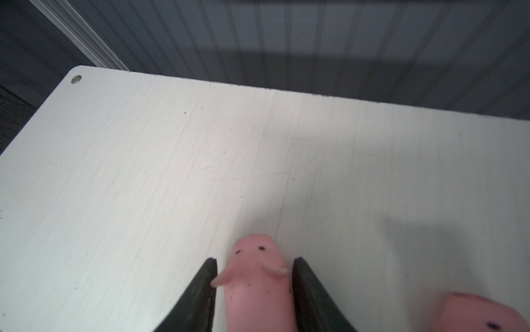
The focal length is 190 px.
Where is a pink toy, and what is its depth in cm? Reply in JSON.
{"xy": [470, 313], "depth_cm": 7.0}
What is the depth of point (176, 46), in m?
0.463
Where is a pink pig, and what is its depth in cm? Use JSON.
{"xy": [254, 279], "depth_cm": 7.5}
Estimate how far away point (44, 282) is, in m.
0.119
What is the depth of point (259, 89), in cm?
14.9
